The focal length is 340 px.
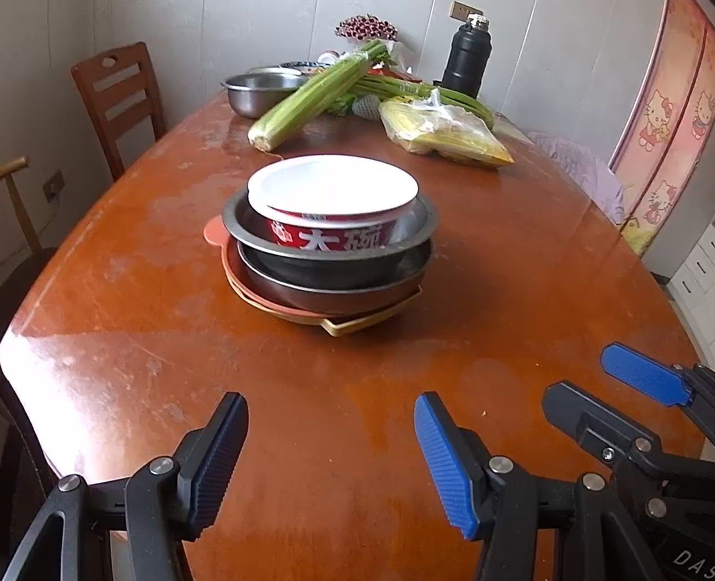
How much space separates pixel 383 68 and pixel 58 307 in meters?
0.679

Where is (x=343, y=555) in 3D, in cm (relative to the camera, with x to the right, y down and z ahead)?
(-0.4, 13.2, 13.0)

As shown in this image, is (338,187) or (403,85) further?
(403,85)

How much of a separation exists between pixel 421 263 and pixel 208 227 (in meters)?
0.158

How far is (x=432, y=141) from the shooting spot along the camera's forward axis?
18.13 inches

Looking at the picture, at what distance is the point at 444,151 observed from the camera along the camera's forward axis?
479mm

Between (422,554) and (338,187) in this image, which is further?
(338,187)

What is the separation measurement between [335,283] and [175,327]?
0.117 metres

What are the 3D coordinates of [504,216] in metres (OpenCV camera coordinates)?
(0.194, -0.099, 0.407)

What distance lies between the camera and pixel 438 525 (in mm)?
148

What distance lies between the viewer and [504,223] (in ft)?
1.288

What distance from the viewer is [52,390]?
0.481 ft

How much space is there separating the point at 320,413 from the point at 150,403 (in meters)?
0.104

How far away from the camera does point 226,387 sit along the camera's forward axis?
0.184 metres

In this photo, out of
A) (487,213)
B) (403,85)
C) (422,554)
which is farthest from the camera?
(403,85)

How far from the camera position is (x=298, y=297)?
0.185m

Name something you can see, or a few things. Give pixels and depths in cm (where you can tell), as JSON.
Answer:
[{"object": "yellow bag", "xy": [443, 131], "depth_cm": 45.8}, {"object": "brown table", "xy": [326, 410], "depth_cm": 18.7}, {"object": "orange plate", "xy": [243, 284], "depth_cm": 19.8}, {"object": "black flask", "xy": [467, 60], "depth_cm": 66.1}, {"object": "steel basin", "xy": [260, 89]}, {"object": "yellow tray", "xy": [353, 322], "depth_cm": 20.0}]

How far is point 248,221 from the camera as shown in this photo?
206mm
